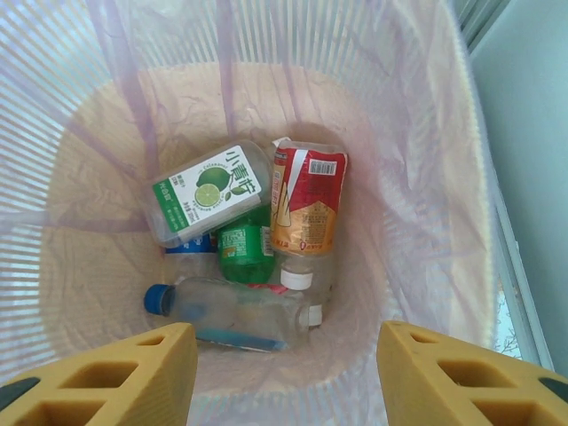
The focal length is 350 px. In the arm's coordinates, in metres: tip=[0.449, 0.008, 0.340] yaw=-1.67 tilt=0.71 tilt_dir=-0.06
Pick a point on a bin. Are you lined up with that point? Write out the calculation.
Bin: pixel (427, 177)
Going straight down, the gripper lands at: (295, 313)
Error right in the image ≈ 0.062 m
Error up in the image ≈ 0.063 m
Image right, in the arm's axes = (cos(yaw), sin(yaw)) = (cos(-1.67), sin(-1.67)) = (-0.099, -0.995)
Image up, in the arm's axes = (-sin(yaw), cos(yaw)) = (0.995, -0.099)
Move = error right * image right + error up * image up = 0.062 * (-0.099, -0.995) + 0.063 * (0.995, -0.099) = (0.057, -0.068) m
Goal = tip + move = (0.449, 0.008) + (0.057, -0.068) = (0.506, -0.060) m
Distance to move = sqrt(0.057^2 + (-0.068)^2) = 0.089 m
Lined up (within 0.02 m)? 0.089 >= 0.02, so no
